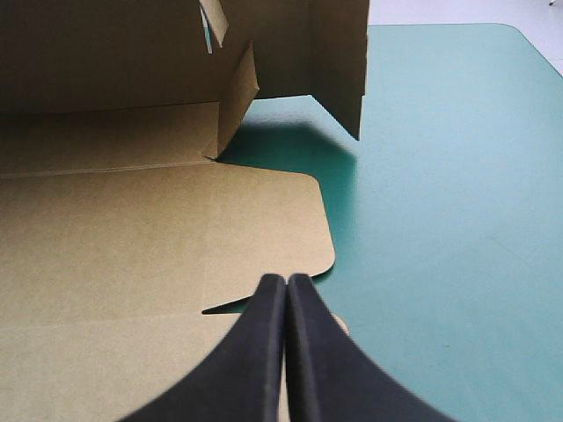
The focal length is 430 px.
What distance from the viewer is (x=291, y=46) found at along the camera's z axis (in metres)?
0.439

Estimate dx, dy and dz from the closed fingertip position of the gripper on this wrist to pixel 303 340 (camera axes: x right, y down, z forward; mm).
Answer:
(3, -3, -38)

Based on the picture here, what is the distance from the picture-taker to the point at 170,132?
0.467 meters

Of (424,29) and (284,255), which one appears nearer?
(284,255)

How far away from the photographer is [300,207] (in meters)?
0.379

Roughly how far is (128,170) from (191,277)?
0.508ft

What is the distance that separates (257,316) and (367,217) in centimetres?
28.6

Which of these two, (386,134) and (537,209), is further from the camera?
(386,134)

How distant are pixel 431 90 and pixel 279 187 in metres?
0.257

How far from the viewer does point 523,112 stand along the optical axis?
48.8 cm

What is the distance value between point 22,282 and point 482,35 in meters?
0.664

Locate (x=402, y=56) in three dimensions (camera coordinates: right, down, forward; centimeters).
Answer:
(17.0, -18.6, 60.9)

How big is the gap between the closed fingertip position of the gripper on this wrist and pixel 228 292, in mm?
198

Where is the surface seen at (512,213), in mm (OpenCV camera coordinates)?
(195, 19, 369)

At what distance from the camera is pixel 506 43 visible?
633mm

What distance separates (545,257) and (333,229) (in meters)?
0.160

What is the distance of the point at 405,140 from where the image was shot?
45.5 centimetres

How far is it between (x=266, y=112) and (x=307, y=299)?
0.421 meters

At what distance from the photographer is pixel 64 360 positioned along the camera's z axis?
0.276m

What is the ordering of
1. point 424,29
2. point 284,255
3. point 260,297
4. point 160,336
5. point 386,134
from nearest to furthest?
point 260,297, point 160,336, point 284,255, point 386,134, point 424,29

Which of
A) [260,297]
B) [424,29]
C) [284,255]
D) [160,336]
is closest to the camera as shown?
[260,297]

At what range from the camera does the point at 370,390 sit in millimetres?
68

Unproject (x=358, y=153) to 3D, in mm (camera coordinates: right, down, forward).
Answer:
(79, -37, 440)

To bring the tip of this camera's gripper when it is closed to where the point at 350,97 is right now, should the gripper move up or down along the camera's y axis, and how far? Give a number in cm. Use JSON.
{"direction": "up", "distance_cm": 12.0}

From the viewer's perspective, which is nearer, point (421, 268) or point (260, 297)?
point (260, 297)

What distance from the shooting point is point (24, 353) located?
0.280 metres

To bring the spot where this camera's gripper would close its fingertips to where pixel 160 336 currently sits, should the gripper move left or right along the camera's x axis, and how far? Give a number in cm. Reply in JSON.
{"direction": "left", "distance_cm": 8.0}
